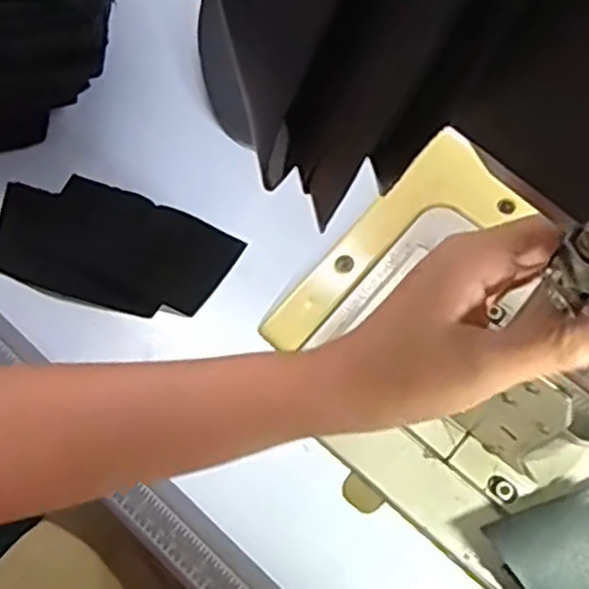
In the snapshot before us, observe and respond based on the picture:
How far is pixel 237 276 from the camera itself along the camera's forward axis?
0.516 m

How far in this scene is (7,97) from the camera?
48.9 centimetres

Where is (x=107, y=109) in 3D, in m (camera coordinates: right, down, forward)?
(-0.141, -0.140, 0.554)

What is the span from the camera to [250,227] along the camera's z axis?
53.3 centimetres

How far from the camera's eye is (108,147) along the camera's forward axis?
0.546 metres

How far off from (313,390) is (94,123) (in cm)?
33.9

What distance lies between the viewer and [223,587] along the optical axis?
0.446m

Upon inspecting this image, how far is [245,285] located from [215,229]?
0.157 ft

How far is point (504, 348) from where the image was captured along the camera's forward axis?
277 mm

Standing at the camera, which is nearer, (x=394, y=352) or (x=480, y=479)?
(x=394, y=352)

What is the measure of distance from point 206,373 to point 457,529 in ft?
0.703

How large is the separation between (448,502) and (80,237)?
299 millimetres

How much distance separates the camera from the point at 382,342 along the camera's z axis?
0.294 metres

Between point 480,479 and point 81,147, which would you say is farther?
point 81,147

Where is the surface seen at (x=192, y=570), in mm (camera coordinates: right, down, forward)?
(-62, 166, 452)

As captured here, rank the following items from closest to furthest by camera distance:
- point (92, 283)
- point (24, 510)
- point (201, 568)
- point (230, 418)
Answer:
point (230, 418), point (24, 510), point (201, 568), point (92, 283)

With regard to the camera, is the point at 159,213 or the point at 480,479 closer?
the point at 480,479

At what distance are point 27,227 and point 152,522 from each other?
0.223 metres

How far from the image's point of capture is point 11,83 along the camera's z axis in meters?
0.477

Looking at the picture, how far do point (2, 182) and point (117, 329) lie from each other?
0.486 feet

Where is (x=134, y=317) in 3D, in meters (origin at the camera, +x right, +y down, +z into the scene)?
(-0.108, 0.016, 0.498)

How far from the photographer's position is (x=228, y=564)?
44.5 centimetres

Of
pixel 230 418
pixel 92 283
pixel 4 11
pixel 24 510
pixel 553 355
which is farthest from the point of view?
pixel 92 283
